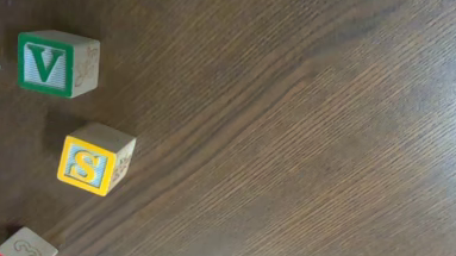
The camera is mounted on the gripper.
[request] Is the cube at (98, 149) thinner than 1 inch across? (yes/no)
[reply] No.
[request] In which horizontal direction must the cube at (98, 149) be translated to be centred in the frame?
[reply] right
